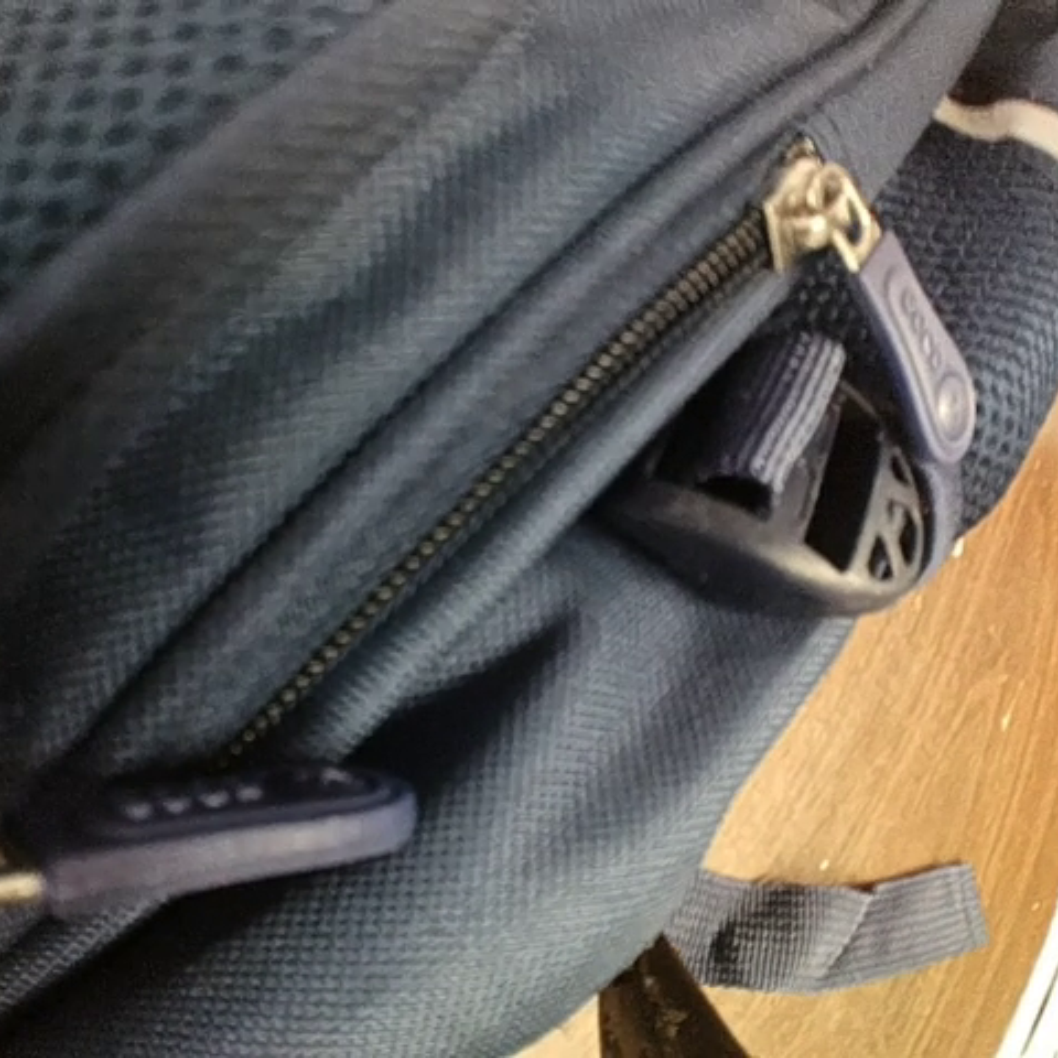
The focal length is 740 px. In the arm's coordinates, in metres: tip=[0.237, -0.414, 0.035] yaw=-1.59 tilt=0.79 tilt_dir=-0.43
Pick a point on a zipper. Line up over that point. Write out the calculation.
Zipper: pixel (510, 472)
Where the gripper would land: (458, 905)
Error right in the picture ≈ -0.019 m (measured in the arm's xy plane; from this camera angle, the point appears right of the landing spot)
Error up in the picture ≈ 0.048 m
Picture right, in the arm's axes = (cos(yaw), sin(yaw)) = (cos(-1.59), sin(-1.59)) = (-0.019, -1.000)
Picture up, in the arm's axes = (-sin(yaw), cos(yaw)) = (1.000, -0.019)
Move = error right × picture right + error up × picture up = -0.019 × (-0.019, -1.000) + 0.048 × (1.000, -0.019) = (0.048, 0.018) m
New position = tip + move = (0.237, -0.414) + (0.048, 0.018) = (0.285, -0.396) m
Distance to move = √(0.048² + 0.018²) = 0.051 m
Lined up to begin with (within 0.02 m)? 0.051 ≥ 0.02, so no
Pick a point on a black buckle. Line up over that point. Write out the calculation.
Black buckle: pixel (818, 503)
Where the gripper would land: (458, 905)
Error right in the picture ≈ 0.016 m
Error up in the picture ≈ 0.050 m
Picture right, in the arm's axes = (cos(yaw), sin(yaw)) = (cos(-1.59), sin(-1.59)) = (-0.019, -1.000)
Picture up, in the arm's axes = (-sin(yaw), cos(yaw)) = (1.000, -0.019)
Move = error right × picture right + error up × picture up = 0.016 × (-0.019, -1.000) + 0.050 × (1.000, -0.019) = (0.050, -0.017) m
New position = tip + move = (0.237, -0.414) + (0.050, -0.017) = (0.287, -0.431) m
Distance to move = √(0.050² + (-0.017)²) = 0.053 m
Lined up to begin with (within 0.02 m)? 0.053 ≥ 0.02, so no
